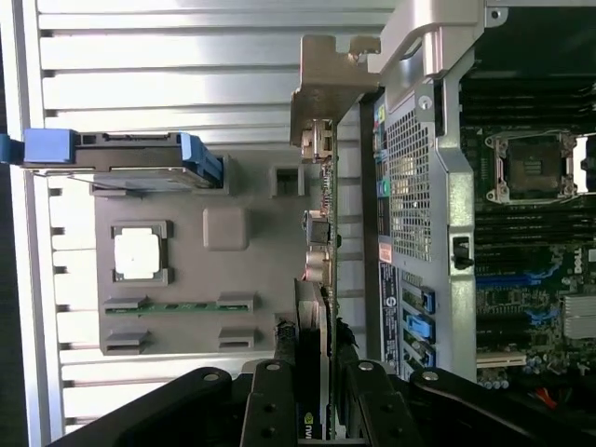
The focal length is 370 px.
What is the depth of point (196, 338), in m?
0.38
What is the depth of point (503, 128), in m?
0.38
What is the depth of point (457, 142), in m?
0.24
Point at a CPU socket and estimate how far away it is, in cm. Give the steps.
Pixel: (533, 162)
Edge pixels: (494, 169), (571, 167)
Apparent size = sqrt((571 - 494)^2 + (169 - 167)^2) = 77 px
Real size ≈ 8.2 cm
Depth = focal length * real size / apparent size = 370 * 8.2 / 77 = 39.4 cm
